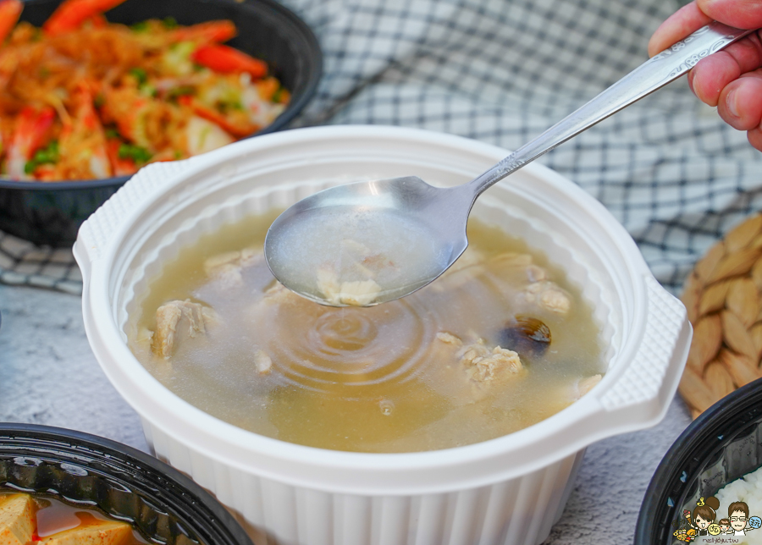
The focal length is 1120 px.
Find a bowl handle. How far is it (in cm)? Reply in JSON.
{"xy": [653, 362], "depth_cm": 33.8}
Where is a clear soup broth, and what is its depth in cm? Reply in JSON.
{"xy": [367, 355], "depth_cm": 38.8}
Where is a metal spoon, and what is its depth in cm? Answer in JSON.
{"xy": [427, 215], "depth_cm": 40.7}
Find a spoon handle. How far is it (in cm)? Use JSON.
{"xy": [616, 97], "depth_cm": 38.4}
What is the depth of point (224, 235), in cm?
43.2
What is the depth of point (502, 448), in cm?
32.1
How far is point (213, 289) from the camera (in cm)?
40.9
